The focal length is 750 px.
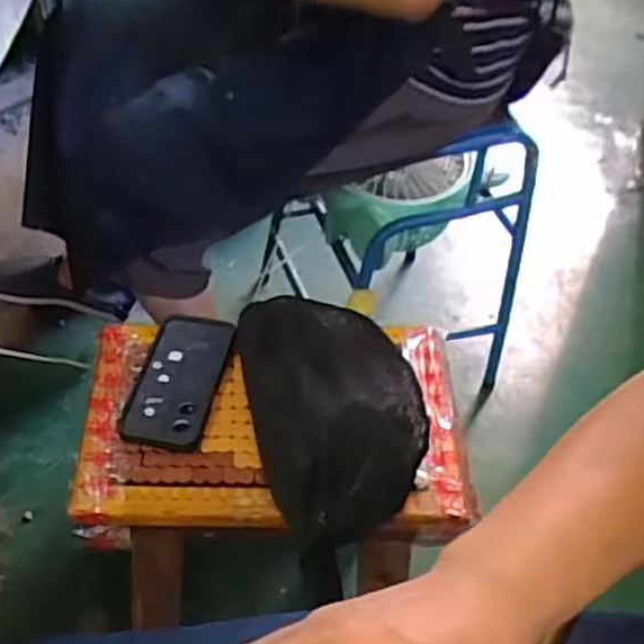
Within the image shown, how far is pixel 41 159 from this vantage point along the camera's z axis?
959 millimetres

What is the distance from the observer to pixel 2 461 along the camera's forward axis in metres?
1.21

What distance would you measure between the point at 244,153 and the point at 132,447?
408 millimetres

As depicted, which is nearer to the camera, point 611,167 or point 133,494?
point 133,494

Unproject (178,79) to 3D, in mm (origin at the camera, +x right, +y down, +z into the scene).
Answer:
(-183, -290, 969)

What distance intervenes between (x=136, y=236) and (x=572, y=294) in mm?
994

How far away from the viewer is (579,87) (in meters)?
2.42

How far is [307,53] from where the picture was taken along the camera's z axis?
0.92m

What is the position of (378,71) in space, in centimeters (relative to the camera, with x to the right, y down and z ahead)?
(5.2, -26.8, 92.2)

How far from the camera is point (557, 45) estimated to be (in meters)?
1.06

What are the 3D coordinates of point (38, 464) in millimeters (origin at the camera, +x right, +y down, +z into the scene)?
(-489, 244, 1213)

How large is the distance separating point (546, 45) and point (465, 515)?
63.3cm

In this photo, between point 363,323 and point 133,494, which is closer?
point 133,494

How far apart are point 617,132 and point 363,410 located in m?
1.74

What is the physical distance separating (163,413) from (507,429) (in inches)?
32.11

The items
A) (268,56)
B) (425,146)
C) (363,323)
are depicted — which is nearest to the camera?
(363,323)

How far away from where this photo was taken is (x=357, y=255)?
4.486 ft

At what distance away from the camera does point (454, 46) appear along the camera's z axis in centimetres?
93.8

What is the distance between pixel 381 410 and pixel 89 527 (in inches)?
10.83

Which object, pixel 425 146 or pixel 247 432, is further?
pixel 425 146

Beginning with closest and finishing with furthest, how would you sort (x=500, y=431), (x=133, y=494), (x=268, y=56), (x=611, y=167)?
(x=133, y=494) < (x=268, y=56) < (x=500, y=431) < (x=611, y=167)

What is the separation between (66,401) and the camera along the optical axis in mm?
1284

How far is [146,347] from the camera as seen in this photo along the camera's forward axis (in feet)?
2.53
